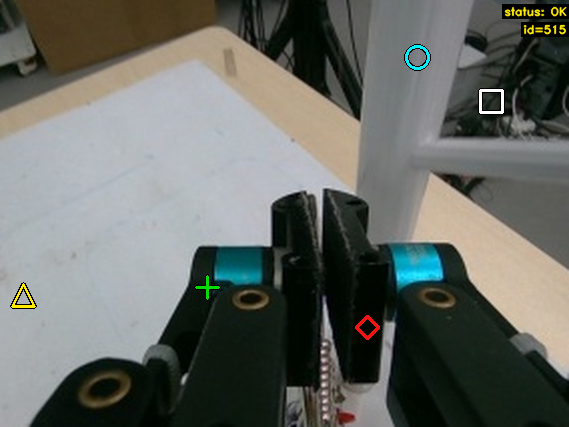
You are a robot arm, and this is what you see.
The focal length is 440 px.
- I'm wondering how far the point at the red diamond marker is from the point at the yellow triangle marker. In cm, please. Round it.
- It comes to 31 cm.
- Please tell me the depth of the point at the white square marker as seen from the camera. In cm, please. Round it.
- The point at the white square marker sits about 135 cm away.
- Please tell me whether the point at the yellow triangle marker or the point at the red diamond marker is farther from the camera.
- The point at the yellow triangle marker is farther.
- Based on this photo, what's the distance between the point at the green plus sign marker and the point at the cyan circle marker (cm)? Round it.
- Roughly 6 cm in a straight line.
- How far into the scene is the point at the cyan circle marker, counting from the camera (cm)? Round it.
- That's 9 cm.
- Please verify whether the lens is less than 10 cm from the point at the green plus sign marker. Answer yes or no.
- yes
